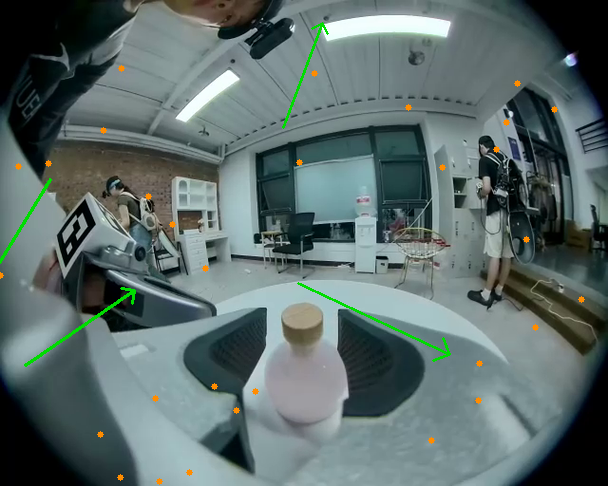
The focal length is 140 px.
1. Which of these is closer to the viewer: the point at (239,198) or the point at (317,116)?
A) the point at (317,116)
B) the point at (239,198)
A
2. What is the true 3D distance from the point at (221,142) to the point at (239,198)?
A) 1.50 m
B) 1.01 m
A
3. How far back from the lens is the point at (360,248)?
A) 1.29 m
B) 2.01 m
B
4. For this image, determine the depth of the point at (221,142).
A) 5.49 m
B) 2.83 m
B
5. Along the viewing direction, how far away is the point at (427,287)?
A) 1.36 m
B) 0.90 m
A
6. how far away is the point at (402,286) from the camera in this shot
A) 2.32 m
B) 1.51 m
B
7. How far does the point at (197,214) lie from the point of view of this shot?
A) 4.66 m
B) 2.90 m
B
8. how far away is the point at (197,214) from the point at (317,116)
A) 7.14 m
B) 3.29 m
B
